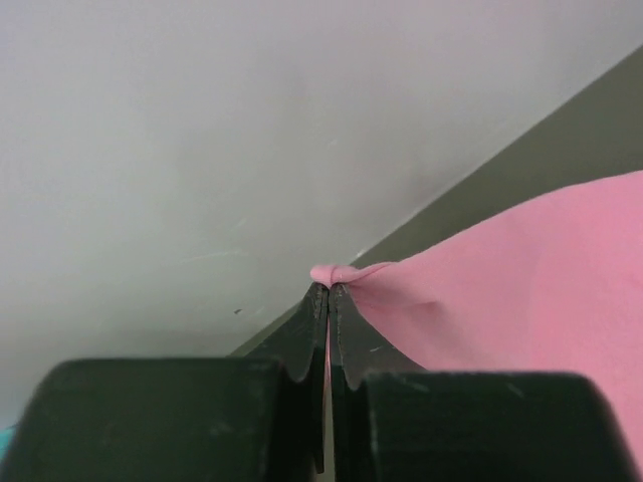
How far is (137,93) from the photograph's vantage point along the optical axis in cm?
14.4

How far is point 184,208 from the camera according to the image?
19.4 centimetres

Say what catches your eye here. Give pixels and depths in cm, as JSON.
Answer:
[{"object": "pink cloth", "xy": [503, 291], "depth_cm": 22.2}]

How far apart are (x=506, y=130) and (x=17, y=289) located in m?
0.28

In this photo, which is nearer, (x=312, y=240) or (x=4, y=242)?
(x=4, y=242)

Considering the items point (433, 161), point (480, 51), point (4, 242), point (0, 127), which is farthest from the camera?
point (433, 161)

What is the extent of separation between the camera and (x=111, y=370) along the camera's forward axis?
0.03 metres

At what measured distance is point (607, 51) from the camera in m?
0.22

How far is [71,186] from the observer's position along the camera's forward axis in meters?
0.16

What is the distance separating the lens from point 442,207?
0.26m

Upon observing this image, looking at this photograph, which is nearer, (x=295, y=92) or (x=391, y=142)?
(x=295, y=92)

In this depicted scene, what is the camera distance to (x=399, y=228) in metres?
0.28

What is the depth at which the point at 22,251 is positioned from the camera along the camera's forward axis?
17.5 centimetres

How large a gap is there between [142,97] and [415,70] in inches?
4.74

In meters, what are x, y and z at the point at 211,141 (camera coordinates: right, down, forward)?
(-0.050, -0.044, 0.171)

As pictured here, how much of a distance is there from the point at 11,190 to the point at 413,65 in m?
0.18

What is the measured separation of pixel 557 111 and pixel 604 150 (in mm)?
39

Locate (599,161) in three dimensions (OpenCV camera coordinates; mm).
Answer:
(153, -45, 218)
